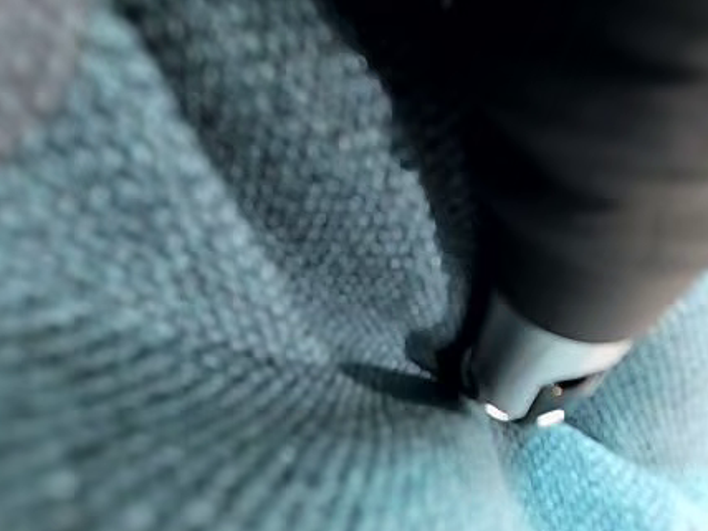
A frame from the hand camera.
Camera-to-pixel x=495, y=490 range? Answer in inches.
3.1 in
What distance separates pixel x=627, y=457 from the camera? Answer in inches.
3.6 in
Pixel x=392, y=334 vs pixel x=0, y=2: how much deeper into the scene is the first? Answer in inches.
1.0 in
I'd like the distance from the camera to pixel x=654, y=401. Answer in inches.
3.4 in
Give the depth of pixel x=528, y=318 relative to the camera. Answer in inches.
2.8 in
